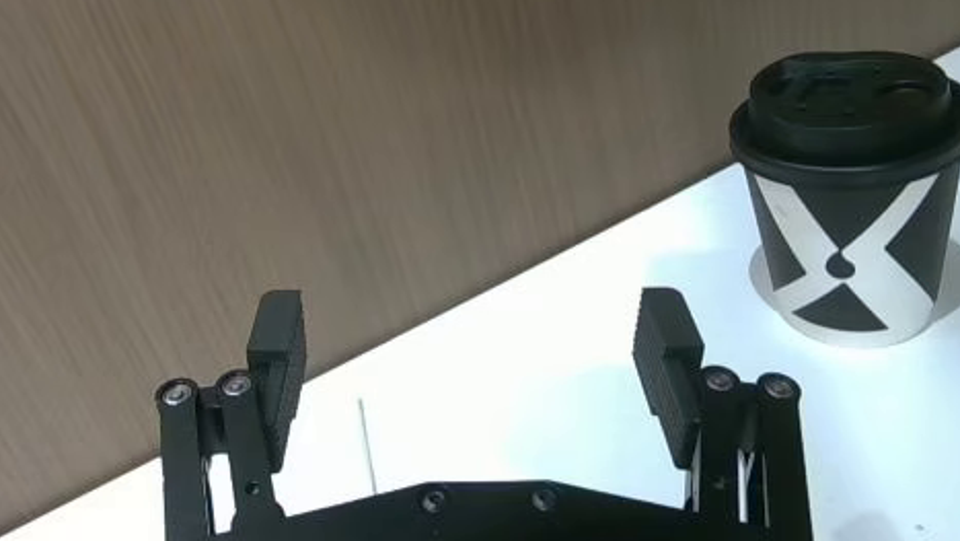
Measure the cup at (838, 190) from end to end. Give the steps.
Physical span ≈ 12.1 cm
Opposite edges: (802, 331), (874, 52)
Apparent span = √((874 − 802)² + (331 − 52)²) = 288 px
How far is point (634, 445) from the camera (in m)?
0.32
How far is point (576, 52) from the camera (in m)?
0.43
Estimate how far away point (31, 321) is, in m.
0.35
